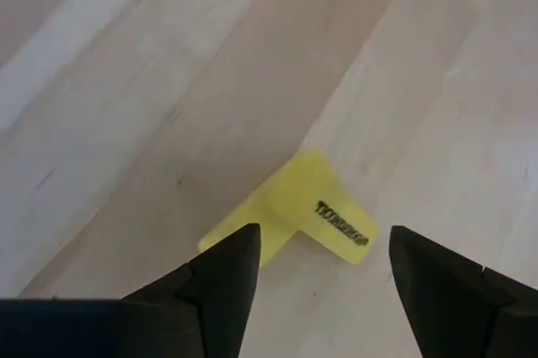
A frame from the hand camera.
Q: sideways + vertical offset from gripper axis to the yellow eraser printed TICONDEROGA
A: left: 0.3 inches; up: 0.3 inches
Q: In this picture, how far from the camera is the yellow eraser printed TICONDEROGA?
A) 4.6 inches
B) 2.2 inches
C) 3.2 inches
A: A
